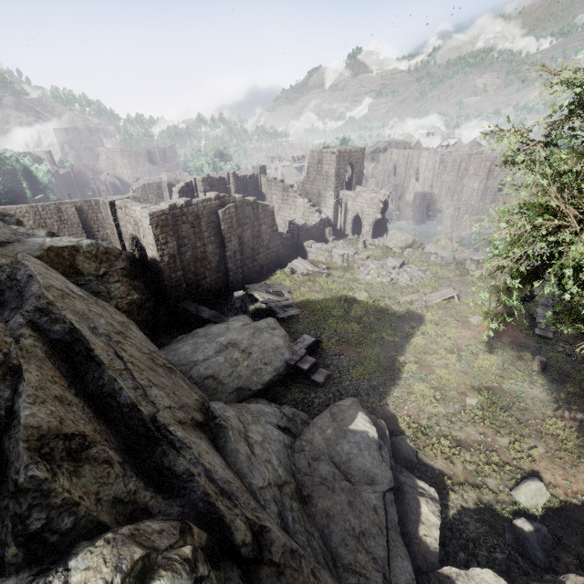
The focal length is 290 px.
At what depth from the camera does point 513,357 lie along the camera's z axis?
1435 cm

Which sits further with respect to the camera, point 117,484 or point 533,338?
point 533,338

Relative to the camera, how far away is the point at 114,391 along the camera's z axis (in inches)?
254

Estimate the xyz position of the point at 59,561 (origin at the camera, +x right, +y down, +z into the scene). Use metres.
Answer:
(-2.66, 3.09, 3.35)

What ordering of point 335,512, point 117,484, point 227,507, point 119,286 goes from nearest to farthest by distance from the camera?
1. point 117,484
2. point 227,507
3. point 335,512
4. point 119,286

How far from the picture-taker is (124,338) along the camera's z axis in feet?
30.1

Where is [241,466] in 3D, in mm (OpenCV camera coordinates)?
(-1224, 4224, 7059)

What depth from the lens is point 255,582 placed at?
15.0 ft

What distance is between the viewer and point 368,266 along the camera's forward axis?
2561 centimetres

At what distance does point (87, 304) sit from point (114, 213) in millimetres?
11728

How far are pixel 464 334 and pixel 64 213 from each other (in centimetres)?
3966

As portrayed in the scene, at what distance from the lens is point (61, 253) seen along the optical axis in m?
12.9

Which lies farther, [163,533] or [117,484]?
[117,484]

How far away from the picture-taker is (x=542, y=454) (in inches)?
391

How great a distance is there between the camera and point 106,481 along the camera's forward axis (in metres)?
4.37

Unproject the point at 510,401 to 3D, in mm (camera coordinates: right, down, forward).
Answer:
(9005, 4493, 12031)

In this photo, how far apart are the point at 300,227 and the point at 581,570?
25.7 meters

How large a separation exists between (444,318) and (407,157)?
5580 cm

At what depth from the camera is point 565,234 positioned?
13.2ft

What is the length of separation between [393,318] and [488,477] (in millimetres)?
9968

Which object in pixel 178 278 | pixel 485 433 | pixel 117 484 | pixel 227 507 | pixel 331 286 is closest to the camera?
pixel 117 484

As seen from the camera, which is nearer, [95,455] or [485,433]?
[95,455]

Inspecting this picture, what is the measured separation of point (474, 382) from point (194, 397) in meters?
11.9
